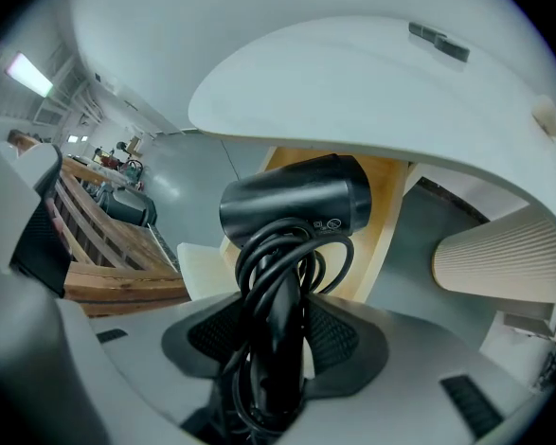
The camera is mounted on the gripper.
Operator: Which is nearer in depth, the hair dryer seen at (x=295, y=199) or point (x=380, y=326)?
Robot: Point (x=380, y=326).
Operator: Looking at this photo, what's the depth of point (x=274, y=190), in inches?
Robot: 4.3 in.
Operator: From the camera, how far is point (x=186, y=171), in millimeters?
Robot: 1528 mm.
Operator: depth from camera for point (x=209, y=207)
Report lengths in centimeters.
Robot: 121.9 cm.
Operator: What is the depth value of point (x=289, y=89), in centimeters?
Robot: 8.3 cm.
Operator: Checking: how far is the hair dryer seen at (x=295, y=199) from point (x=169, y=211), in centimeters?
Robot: 188.0 cm.
